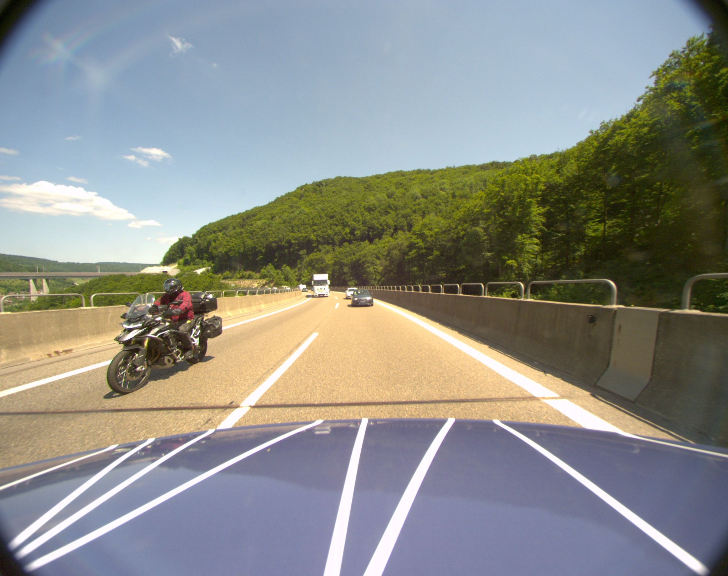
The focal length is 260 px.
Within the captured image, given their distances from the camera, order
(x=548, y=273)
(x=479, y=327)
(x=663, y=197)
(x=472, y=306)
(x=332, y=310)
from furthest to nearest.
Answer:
(x=548, y=273) → (x=663, y=197) → (x=332, y=310) → (x=472, y=306) → (x=479, y=327)

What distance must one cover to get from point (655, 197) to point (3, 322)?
77249 millimetres

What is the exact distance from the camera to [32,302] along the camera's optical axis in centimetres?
615

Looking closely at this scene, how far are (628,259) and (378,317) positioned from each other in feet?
203

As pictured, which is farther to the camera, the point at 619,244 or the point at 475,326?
the point at 619,244

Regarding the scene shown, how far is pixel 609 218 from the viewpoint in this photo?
53.5 metres

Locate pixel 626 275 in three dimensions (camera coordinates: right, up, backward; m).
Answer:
(38.49, 2.20, -37.66)

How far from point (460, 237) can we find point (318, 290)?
156ft

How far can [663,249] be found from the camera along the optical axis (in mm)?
40057

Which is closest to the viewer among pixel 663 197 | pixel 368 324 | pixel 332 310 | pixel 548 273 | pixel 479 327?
pixel 479 327

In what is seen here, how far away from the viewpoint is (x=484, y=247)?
66.4m

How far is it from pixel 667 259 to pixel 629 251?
9.55m

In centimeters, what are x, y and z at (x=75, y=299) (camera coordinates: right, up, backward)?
(-802, -24, -707)

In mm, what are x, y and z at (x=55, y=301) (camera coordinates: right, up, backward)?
(-8059, -277, -6640)

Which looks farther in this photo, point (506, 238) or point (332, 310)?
point (506, 238)

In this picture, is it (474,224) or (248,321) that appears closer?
(248,321)

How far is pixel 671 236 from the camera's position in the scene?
3873 centimetres

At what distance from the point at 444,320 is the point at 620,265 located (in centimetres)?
5023

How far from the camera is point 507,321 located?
238 inches

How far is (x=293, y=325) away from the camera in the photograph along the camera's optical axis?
11.6 meters

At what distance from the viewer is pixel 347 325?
1138 centimetres

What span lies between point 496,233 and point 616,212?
861 inches

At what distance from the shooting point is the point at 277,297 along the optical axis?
26.0m
